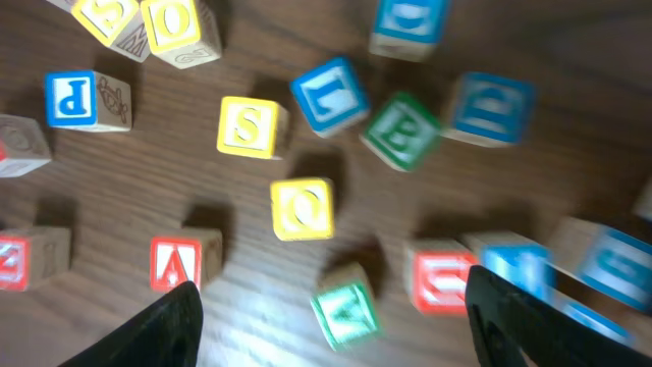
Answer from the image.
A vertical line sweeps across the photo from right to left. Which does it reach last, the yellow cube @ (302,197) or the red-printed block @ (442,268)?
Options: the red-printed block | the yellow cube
the yellow cube
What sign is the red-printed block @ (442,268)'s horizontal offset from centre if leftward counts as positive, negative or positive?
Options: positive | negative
negative
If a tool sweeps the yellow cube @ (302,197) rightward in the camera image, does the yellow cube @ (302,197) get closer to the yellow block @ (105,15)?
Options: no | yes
no
